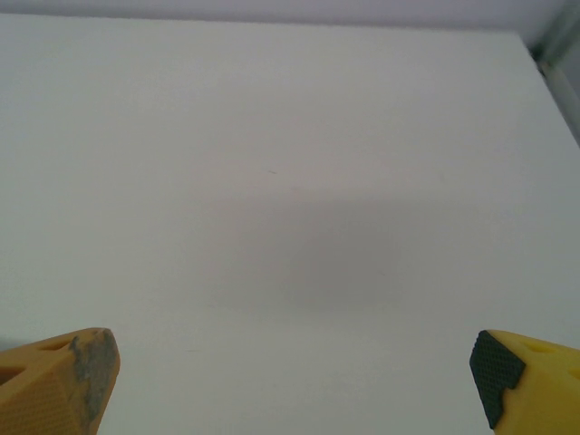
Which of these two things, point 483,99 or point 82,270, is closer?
point 82,270

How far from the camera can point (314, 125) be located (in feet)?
1.162

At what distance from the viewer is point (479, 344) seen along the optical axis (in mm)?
91

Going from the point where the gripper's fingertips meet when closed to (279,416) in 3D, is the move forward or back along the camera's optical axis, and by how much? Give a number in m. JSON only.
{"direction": "forward", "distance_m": 0.133}

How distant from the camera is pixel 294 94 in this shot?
0.376 meters

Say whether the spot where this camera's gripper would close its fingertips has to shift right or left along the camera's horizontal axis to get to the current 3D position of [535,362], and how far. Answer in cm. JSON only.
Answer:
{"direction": "right", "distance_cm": 4.9}

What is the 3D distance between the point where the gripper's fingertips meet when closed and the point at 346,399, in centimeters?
16.7

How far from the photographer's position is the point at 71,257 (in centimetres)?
27.3

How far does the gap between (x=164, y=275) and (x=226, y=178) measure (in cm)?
10.0

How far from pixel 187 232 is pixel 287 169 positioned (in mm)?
106

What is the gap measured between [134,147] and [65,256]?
0.377ft

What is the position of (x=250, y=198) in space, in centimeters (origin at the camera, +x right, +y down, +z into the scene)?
(-3.6, -1.6, 30.8)

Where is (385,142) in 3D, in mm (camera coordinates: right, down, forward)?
(92, -73, 348)

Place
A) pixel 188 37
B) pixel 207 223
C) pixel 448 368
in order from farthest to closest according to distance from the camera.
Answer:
1. pixel 188 37
2. pixel 207 223
3. pixel 448 368

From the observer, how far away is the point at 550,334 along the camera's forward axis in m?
0.261

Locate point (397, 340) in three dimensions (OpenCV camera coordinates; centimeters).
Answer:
(7.6, 8.9, 25.4)

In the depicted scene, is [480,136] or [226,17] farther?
[226,17]

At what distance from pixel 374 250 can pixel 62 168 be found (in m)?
0.283

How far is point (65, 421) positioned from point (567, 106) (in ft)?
1.872

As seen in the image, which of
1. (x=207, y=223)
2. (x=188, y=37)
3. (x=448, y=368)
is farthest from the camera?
(x=188, y=37)

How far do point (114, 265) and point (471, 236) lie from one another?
0.957 ft

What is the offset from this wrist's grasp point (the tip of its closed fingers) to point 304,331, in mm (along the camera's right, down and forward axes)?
(8, 46, 160)

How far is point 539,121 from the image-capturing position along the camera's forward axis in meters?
0.375

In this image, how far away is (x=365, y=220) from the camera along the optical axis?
302 mm

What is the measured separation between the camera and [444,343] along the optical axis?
254 millimetres

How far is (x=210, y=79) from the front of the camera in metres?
0.381

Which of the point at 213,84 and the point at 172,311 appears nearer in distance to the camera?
the point at 172,311
